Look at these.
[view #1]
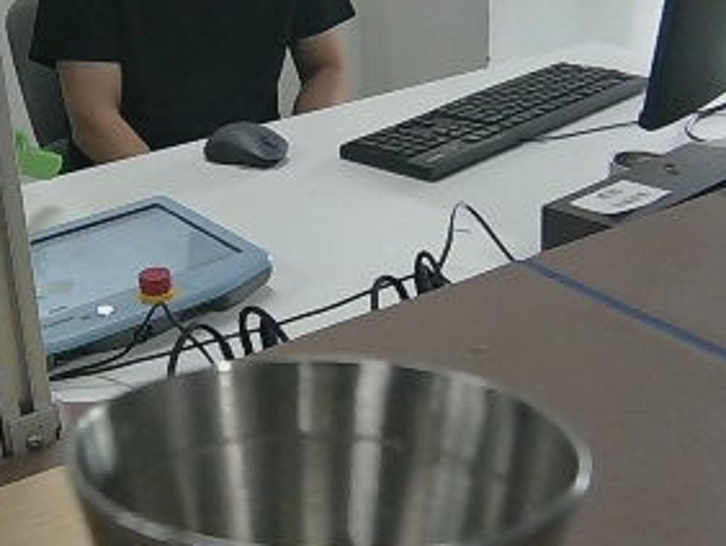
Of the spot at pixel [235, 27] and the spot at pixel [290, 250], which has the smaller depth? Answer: spot at pixel [290, 250]
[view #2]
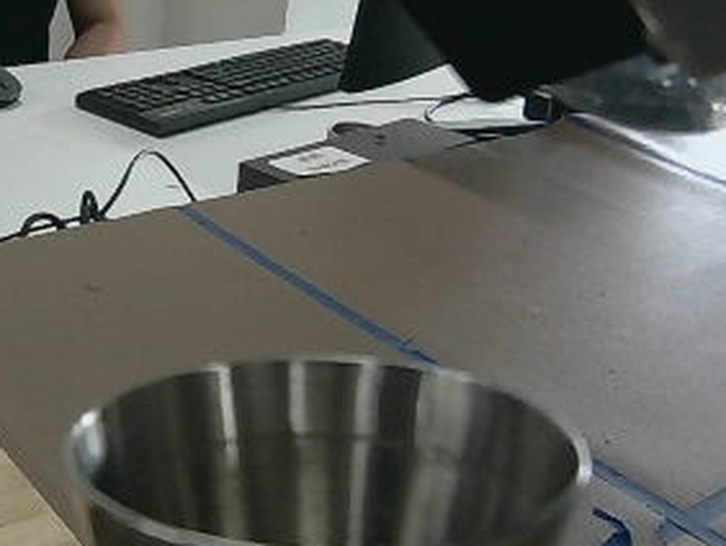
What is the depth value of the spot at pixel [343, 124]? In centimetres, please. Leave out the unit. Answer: 116.2
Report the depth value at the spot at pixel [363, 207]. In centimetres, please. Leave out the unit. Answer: 83.7
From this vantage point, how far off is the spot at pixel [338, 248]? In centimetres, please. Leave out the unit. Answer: 76.8
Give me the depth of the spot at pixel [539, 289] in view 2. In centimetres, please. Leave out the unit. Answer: 74.3
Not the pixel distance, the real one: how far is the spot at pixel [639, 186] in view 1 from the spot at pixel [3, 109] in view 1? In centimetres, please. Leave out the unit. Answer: 68.1
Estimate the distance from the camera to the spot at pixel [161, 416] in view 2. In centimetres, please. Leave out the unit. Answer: 21.7
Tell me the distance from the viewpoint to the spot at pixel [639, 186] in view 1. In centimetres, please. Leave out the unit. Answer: 111.1
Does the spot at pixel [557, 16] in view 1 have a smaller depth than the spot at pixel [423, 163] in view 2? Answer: No
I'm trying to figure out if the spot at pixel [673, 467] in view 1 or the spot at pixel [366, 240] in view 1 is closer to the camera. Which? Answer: spot at pixel [673, 467] in view 1
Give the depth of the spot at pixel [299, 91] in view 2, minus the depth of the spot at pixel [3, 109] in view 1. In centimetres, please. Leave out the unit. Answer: 82.9
